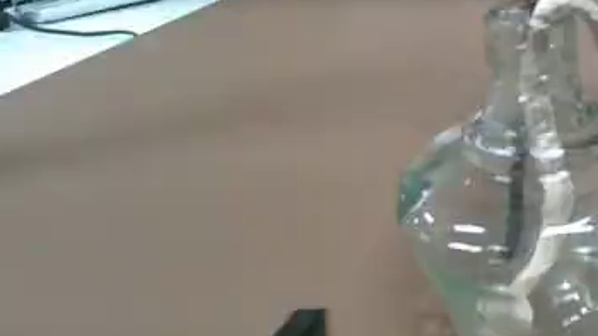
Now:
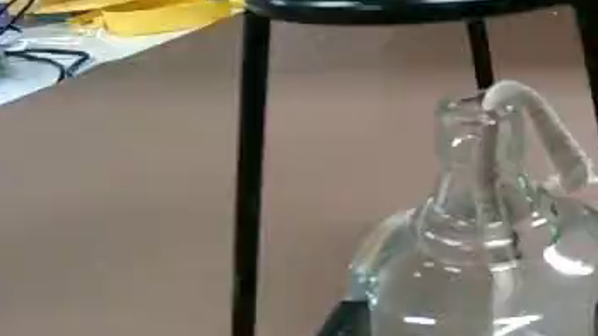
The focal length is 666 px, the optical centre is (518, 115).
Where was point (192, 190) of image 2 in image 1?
[382, 65]
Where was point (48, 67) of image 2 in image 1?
out of view
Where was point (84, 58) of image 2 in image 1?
out of view
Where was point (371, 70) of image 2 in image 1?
out of view
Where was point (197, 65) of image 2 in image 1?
out of view
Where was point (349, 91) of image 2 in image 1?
out of view
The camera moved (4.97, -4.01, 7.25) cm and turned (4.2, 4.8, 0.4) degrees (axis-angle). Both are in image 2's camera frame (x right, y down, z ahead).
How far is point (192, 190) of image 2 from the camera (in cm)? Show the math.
In image 1: (382, 65)
Lens distortion: small
With the camera's turn undone = (382, 65) rotated by (-4.2, -4.8, -0.4) degrees = (323, 115)
Disparity in x = 323 - 192 = 131 px
Pixels from centre = 323 - 518 = -195 px
Depth = (focal length * move right - pixels from centre * move ahead) / disparity = (666 * 4.97 - (-195) * 7.25) / 131 = (3310.02 - (-1413.75)) / 131 = 4723.77 / 131 = 36.1 cm
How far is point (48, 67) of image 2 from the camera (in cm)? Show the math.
In image 1: out of view, so can't triangulate
Depth by eye: about 64.1 cm
